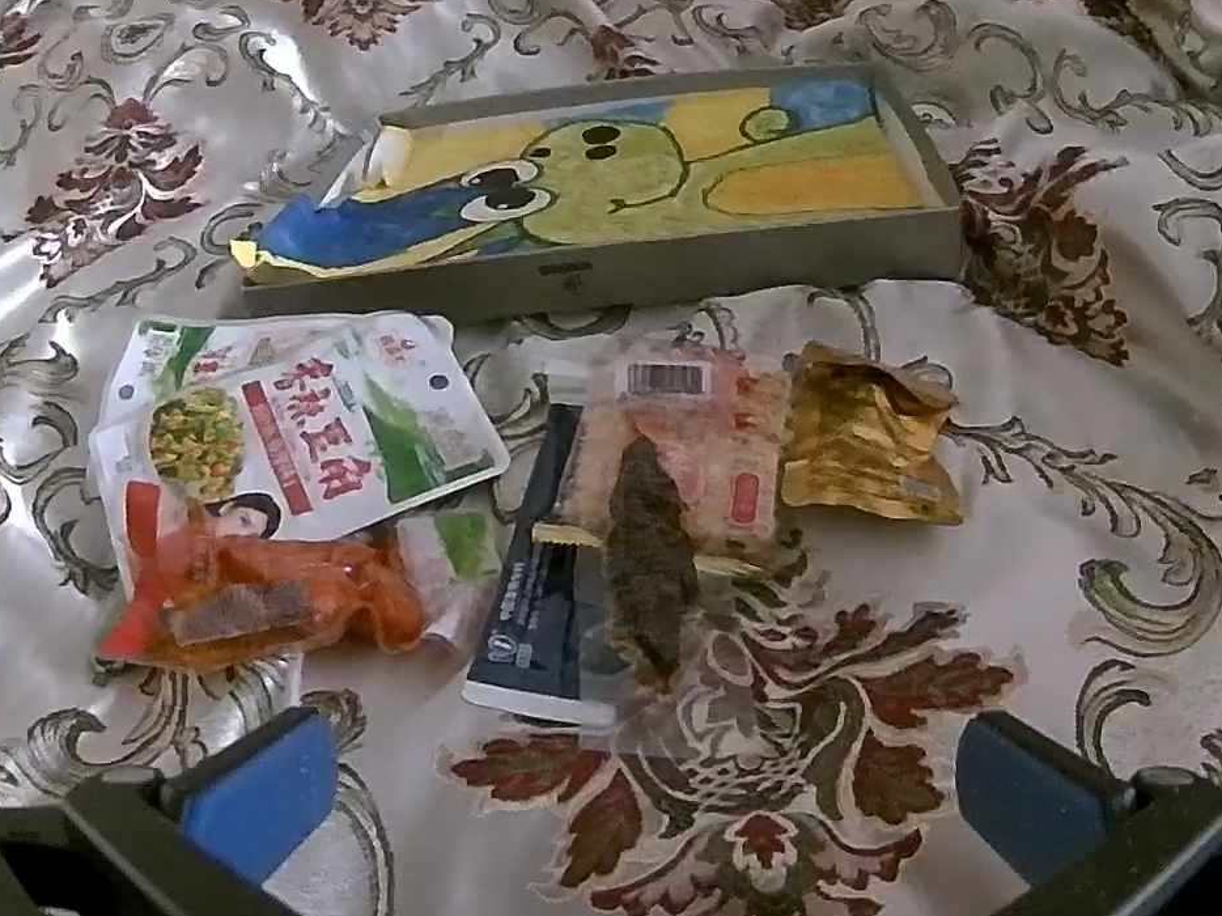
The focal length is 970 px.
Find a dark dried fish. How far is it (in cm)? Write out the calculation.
Location: (656, 551)
Endpoints: (602, 568), (694, 555)
Span in pixels = √((694 − 602)² + (568 − 555)²) = 93 px
Real span ≈ 2.9 cm
Distance from the camera = focal length × real span ÷ span in pixels = 970 × 2.9 ÷ 93 = 30.2 cm
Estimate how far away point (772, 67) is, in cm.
66.0
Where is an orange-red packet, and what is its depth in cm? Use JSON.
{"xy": [270, 597], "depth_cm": 30.5}
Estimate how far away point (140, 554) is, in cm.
31.3
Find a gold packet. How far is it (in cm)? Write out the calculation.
Location: (864, 437)
Endpoints: (788, 423), (937, 443)
Span in pixels = √((937 − 788)² + (443 − 423)²) = 150 px
Real span ≈ 5.9 cm
Distance from the camera = focal length × real span ÷ span in pixels = 970 × 5.9 ÷ 150 = 38.2 cm
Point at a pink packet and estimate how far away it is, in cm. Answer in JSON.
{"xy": [718, 437], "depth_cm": 34.3}
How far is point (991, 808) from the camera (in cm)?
11.1
